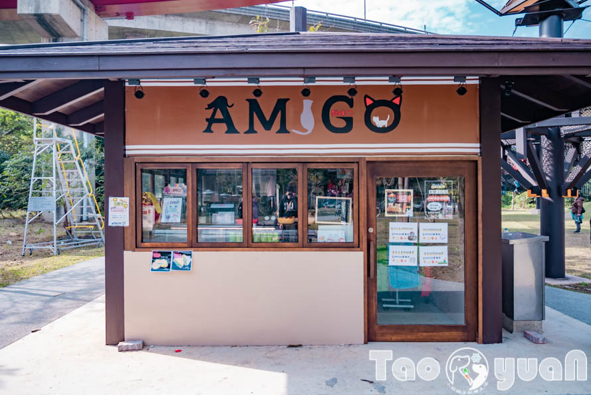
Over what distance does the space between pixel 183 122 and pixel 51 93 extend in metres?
2.26

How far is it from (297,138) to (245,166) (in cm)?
71

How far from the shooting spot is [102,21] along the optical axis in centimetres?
1167

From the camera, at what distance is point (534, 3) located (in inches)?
339

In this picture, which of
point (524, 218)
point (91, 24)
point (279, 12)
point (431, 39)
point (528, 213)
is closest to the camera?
point (431, 39)

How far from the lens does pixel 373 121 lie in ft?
14.8

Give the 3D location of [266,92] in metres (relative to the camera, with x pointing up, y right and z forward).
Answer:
(1.27, -0.35, 4.52)

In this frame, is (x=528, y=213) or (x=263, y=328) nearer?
(x=263, y=328)

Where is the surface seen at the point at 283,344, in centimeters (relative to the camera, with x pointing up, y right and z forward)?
(-175, -14, 444)

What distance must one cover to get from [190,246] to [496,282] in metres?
3.71

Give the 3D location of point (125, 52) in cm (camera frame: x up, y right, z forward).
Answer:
(141, -165, 358)

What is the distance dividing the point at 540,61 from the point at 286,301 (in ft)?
11.9

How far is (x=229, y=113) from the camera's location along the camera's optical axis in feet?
14.8

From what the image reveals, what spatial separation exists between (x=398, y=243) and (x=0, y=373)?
4.55 metres

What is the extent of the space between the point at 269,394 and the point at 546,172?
826 centimetres

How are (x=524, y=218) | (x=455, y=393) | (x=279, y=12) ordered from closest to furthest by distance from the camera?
(x=455, y=393)
(x=279, y=12)
(x=524, y=218)

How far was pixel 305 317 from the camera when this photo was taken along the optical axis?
4457 mm

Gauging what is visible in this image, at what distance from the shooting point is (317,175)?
454cm

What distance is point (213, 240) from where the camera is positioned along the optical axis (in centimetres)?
456

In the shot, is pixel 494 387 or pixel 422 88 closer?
pixel 494 387

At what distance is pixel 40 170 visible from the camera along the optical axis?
48.6 ft

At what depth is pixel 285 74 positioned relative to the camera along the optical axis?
12.0 ft
